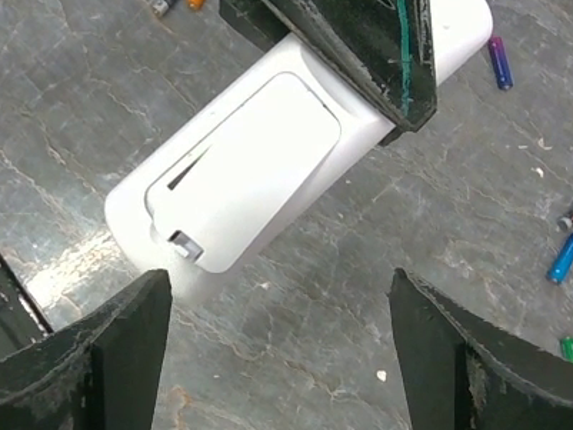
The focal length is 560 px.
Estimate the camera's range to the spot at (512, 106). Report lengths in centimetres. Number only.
44.5

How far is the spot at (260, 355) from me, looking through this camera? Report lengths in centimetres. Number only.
36.4

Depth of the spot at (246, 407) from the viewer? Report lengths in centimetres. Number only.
35.4

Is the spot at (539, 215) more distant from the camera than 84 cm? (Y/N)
N

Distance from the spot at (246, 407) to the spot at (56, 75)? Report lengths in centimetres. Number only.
26.1

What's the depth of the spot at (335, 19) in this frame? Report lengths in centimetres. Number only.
16.0

